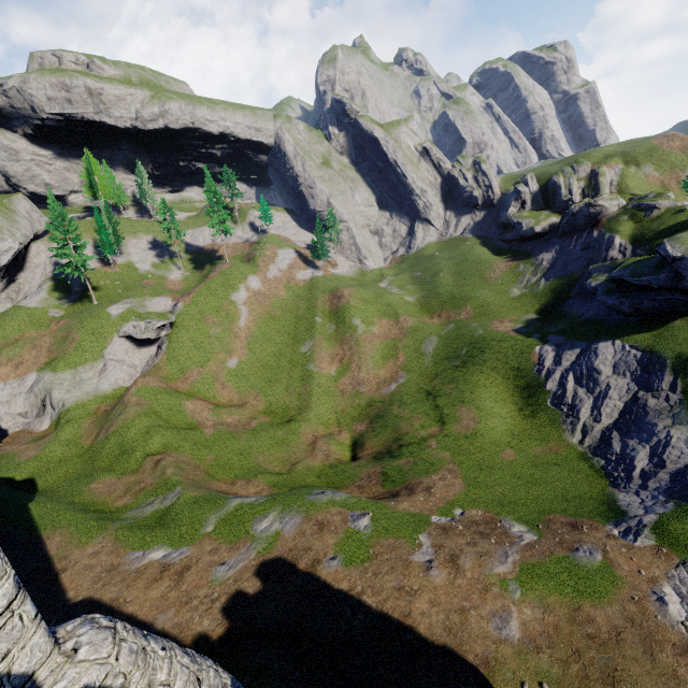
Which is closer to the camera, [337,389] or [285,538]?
[285,538]

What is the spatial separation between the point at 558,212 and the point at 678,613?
205ft

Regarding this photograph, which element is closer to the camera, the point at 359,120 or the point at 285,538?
the point at 285,538

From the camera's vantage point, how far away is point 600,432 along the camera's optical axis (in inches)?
1248

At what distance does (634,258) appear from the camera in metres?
41.8

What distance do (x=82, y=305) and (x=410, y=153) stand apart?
71.5 metres

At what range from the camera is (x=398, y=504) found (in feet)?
87.0

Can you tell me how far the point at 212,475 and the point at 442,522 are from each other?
2175cm

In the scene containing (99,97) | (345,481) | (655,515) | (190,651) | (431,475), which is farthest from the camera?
(99,97)

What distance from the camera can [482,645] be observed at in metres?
16.0

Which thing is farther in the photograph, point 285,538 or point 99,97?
point 99,97

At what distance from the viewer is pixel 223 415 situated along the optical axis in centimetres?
4366

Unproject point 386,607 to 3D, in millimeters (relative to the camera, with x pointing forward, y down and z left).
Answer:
(18078, 13869, -2232)

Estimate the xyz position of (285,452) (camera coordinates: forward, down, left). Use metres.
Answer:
(38.62, 12.13, 6.58)

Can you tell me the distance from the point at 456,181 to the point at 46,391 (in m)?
80.2

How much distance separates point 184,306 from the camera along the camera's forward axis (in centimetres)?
5581

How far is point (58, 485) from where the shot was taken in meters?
32.6

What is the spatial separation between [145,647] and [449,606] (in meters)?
14.6

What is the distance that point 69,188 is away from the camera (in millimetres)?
72125

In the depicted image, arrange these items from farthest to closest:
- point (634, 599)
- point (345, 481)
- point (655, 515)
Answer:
point (345, 481)
point (655, 515)
point (634, 599)

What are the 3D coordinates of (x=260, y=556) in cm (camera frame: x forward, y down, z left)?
(2195, 1355, 532)

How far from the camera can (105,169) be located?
68.9m

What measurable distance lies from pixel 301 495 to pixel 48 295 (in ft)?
184
